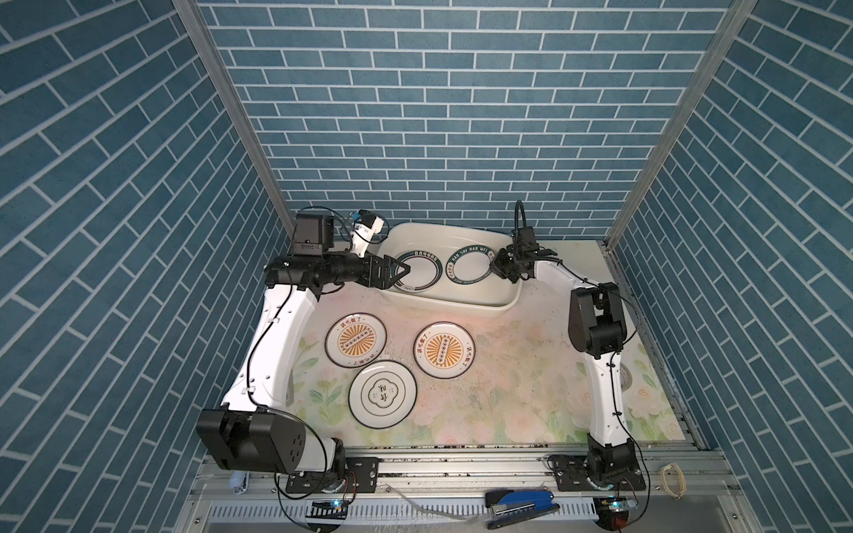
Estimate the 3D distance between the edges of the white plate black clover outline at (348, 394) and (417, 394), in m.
0.183
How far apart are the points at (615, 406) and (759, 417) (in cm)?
32.5
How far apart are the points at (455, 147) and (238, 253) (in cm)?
68.9
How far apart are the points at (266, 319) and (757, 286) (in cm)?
94.7
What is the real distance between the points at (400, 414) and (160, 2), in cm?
106.2
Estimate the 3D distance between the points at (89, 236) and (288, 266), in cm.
32.2
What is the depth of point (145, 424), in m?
0.620
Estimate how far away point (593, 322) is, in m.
0.630
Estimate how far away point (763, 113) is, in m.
0.682
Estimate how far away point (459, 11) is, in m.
0.725
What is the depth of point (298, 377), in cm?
90.6
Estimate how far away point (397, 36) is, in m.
0.764
